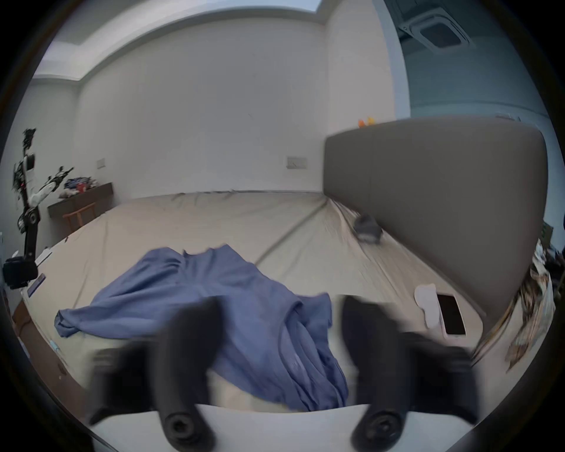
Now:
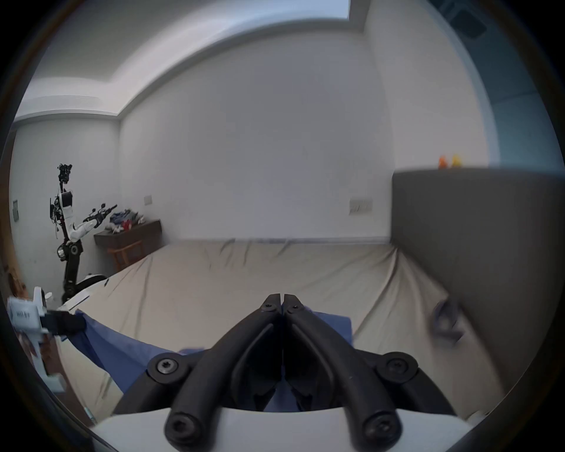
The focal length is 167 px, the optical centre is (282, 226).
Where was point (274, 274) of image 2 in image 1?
[221, 208]
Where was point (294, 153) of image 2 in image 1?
[243, 116]
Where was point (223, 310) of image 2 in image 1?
[179, 231]
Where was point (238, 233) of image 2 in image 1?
[187, 187]
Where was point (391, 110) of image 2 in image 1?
[333, 88]
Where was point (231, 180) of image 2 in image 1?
[184, 138]
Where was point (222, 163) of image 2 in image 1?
[178, 122]
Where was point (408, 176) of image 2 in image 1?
[338, 138]
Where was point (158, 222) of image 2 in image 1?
[110, 184]
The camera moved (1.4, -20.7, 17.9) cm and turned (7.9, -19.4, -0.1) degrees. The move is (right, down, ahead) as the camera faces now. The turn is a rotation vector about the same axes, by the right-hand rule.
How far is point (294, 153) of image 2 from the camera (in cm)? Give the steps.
Same point in image 1: (243, 116)
Lens distortion: too large to triangulate
Depth by eye ~ 112.5 cm
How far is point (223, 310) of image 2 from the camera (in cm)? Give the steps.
Same point in image 1: (179, 231)
Lens distortion: too large to triangulate
Depth by eye ~ 56.6 cm
